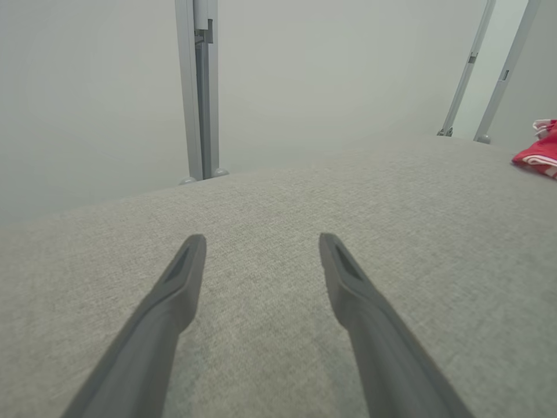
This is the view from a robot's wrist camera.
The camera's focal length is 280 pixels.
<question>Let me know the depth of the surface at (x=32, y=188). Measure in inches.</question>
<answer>Approximately 15.2 inches.</answer>
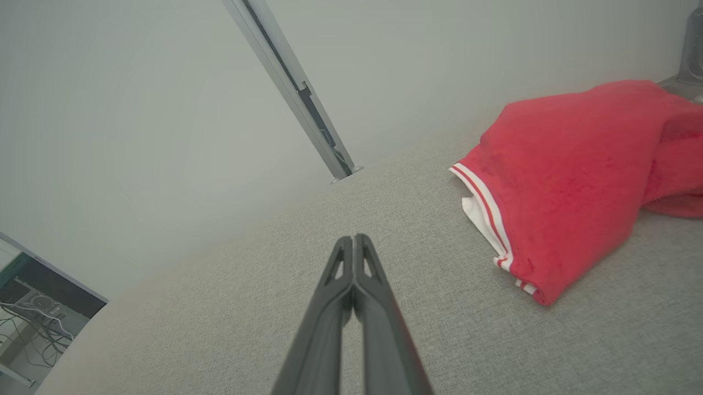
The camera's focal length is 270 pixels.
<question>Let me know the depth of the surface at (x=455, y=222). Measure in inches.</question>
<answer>Approximately 11.1 inches.</answer>
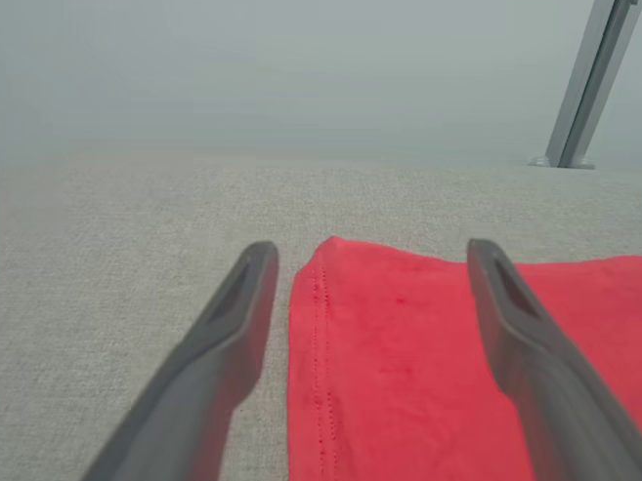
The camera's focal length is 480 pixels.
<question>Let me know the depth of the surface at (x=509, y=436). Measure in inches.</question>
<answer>Approximately 7.4 inches.</answer>
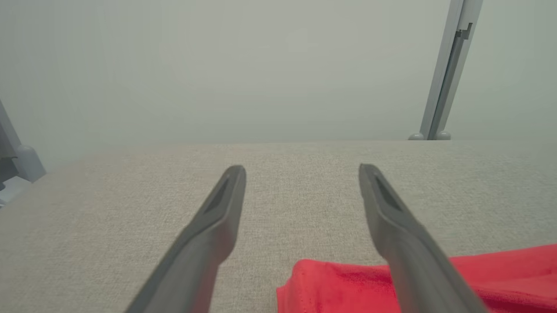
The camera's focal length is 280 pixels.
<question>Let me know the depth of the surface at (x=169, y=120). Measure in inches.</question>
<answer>Approximately 26.2 inches.</answer>
